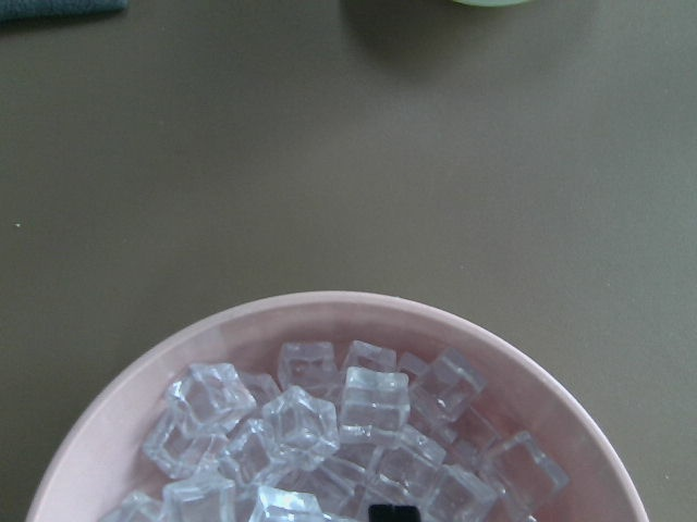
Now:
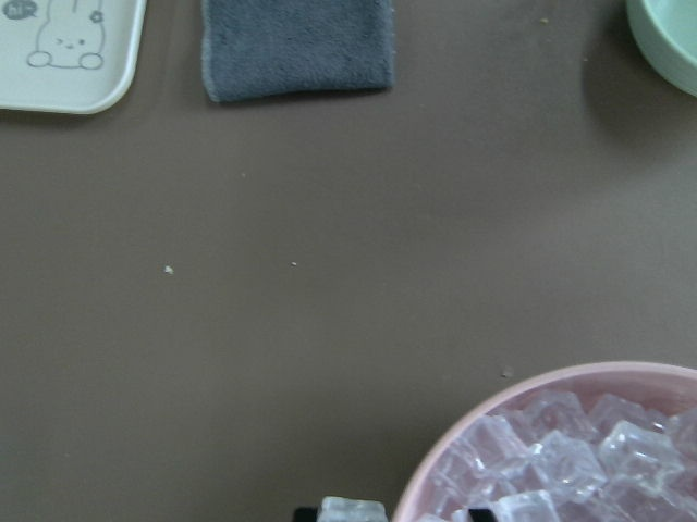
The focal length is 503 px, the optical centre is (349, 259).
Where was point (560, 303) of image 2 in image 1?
[325, 249]
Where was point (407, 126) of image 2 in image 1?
[147, 55]
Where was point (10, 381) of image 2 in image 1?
out of view
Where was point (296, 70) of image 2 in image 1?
out of view
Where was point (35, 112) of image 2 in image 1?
out of view
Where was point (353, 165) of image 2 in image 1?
[84, 104]
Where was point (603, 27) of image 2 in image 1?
out of view
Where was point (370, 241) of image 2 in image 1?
[108, 193]
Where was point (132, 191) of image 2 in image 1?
out of view
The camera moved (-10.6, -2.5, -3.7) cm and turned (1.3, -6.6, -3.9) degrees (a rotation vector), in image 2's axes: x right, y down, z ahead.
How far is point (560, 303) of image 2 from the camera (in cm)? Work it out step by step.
Same point in image 1: (325, 249)
Lens distortion: small
With the camera's turn undone = (325, 249) rotated by (-1.3, 6.6, 3.9) degrees = (383, 261)
Shift in x = 383 - 560 = -177 px
Pixels from centre = 383 - 349 = 34 px
Depth = (focal length * move right - pixels from centre * move ahead) / shift = (503 * (-10.6) - 34 * (-3.7)) / (-177) = (-5331.8 - (-125.8)) / (-177) = -5206 / (-177) = 29.4 cm
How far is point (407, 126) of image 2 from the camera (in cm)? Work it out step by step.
Same point in image 1: (147, 55)
Lens distortion: small
With the camera's turn undone = (147, 55) rotated by (-1.3, 6.6, 3.9) degrees = (226, 65)
Shift in x = 226 - 407 = -181 px
Pixels from centre = 226 - 349 = -123 px
Depth = (focal length * move right - pixels from centre * move ahead) / shift = (503 * (-10.6) - (-123) * (-3.7)) / (-181) = (-5331.8 - 455.1) / (-181) = -5786.9 / (-181) = 32.0 cm
